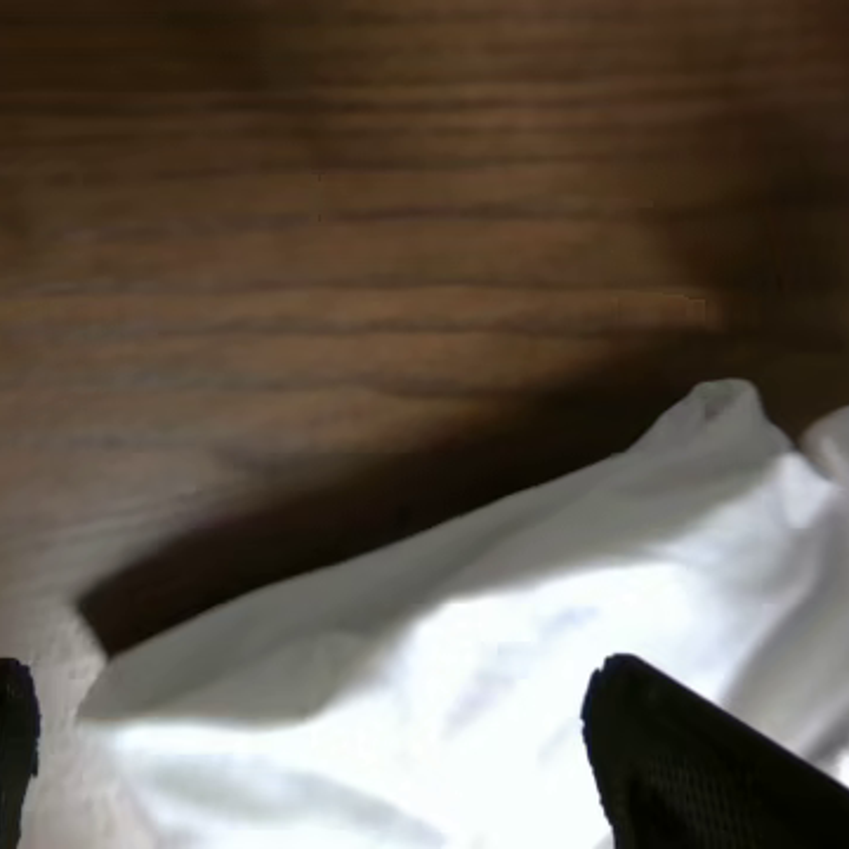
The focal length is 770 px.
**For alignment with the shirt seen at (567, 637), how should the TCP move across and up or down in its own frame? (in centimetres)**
Move 5.9 centimetres to the right and 5.0 centimetres down.

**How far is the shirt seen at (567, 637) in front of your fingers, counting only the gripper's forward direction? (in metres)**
Approximately 0.067 metres.

